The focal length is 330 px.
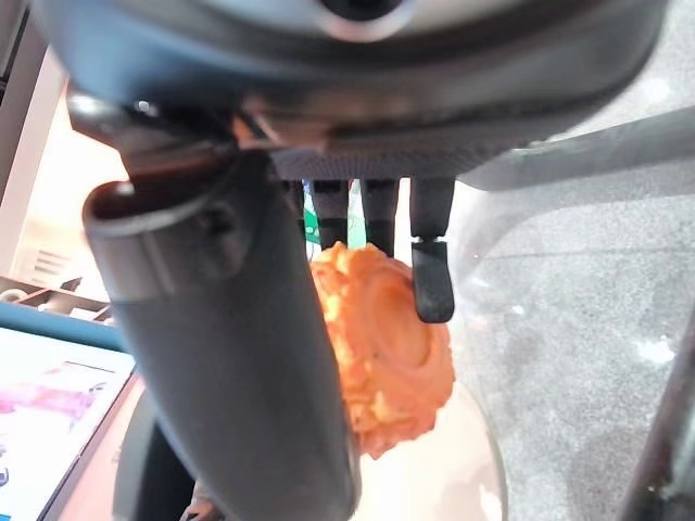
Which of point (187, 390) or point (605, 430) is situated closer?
point (187, 390)

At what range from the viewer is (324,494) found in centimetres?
7.7

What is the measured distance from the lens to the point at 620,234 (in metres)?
0.488

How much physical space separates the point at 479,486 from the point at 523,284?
487mm

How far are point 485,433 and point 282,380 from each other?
21.0 centimetres

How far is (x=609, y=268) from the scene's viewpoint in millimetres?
490

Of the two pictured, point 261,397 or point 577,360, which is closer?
point 261,397

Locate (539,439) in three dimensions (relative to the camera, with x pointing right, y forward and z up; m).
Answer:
(0.301, 0.520, -0.265)

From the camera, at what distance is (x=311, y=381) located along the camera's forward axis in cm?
6.9

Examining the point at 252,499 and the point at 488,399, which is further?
the point at 488,399

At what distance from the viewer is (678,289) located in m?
0.414

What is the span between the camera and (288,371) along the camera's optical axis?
64mm

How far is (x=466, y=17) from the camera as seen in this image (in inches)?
1.52

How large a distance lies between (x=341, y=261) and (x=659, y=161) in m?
0.576

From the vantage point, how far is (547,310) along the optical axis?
56.0cm

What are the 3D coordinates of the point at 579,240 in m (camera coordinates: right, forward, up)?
(0.379, 0.541, 0.052)

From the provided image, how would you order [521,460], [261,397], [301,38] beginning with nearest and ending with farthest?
[301,38], [261,397], [521,460]

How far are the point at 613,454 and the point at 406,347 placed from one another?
0.493 metres

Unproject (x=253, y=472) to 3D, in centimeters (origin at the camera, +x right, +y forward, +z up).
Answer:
(-1.9, 6.5, -4.0)

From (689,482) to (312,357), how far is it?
0.571 ft

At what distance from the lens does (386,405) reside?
11.1 cm

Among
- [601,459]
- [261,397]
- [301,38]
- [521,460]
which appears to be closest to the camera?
[301,38]

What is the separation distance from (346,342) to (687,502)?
0.508 ft
